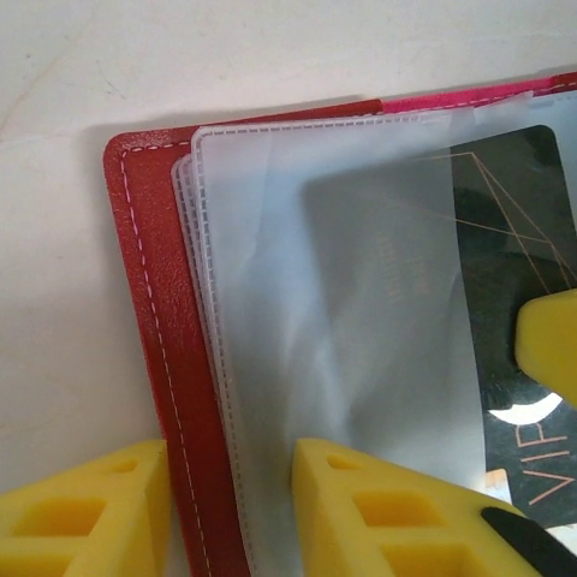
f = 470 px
Say whether I should move up or down, in my camera's view, to point at the dark red leather-like card holder at (154, 313).
Answer: Up
Say the depth of the dark red leather-like card holder at (154, 313). Report lengths in meters.
Answer: 0.092 metres
Which direction and how far sideways to align the fingertips with the dark red leather-like card holder at (154, 313)? Report lengths in meters.
Answer: 0.015 metres to the left
